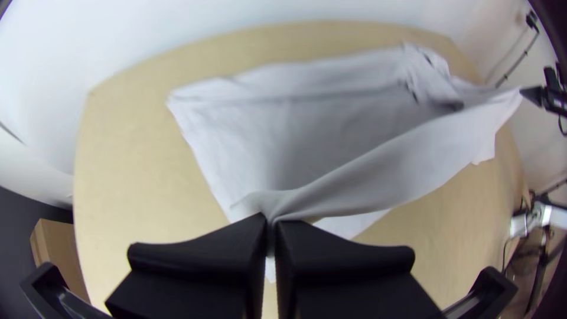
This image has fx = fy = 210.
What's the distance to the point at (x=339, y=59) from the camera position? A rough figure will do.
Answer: 33 cm
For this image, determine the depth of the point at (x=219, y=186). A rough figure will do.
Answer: 25 cm
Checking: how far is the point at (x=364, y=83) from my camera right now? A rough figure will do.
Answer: 31 cm
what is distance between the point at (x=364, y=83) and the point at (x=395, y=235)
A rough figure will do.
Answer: 25 cm
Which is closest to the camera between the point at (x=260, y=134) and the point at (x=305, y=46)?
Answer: the point at (x=260, y=134)
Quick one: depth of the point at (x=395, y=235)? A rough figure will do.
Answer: 23 cm
